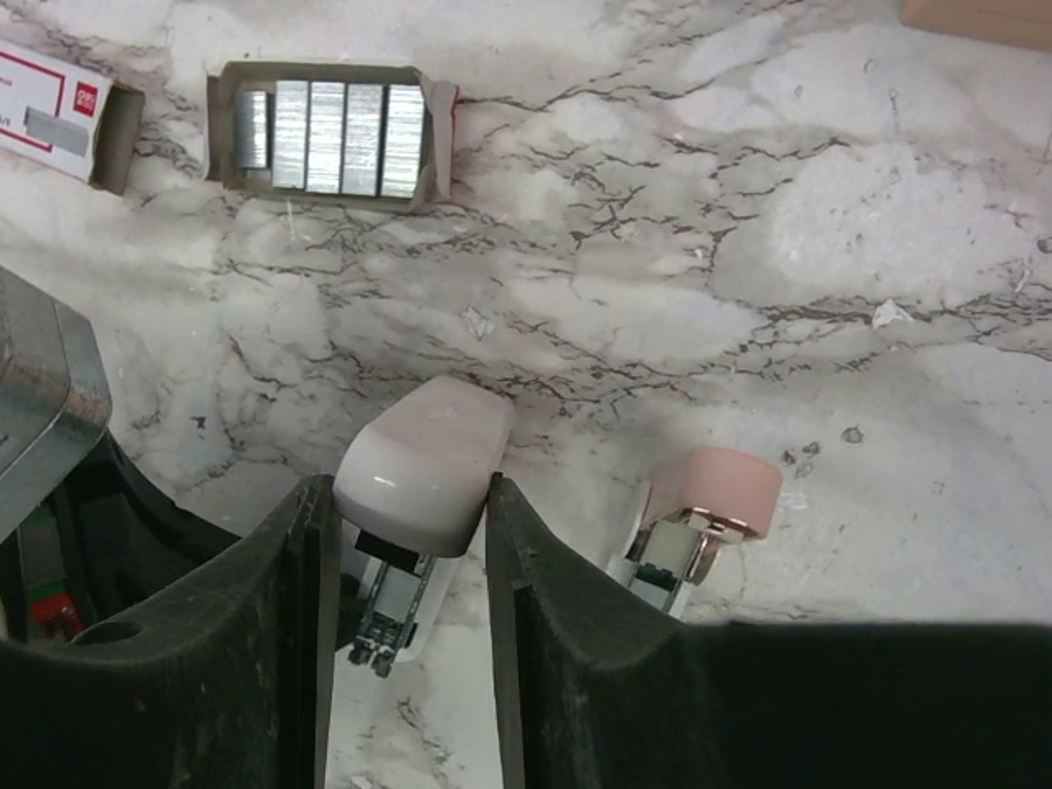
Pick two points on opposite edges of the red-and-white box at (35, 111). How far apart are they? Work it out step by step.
True size ≈ 3.5 cm
Opposite edges: (20, 153), (55, 59)
Size in pixels = √((55 − 20)² + (153 − 59)²) = 100 px
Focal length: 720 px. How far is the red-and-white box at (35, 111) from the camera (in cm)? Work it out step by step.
Depth = focal length × true size / size in pixels = 720 × 3.5 / 100 = 25.2 cm
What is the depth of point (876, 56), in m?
0.196
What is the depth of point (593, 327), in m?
0.230
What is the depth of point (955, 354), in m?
0.205
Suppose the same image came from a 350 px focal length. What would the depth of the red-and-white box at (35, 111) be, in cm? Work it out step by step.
Depth = focal length × true size / size in pixels = 350 × 3.5 / 100 = 12.2 cm
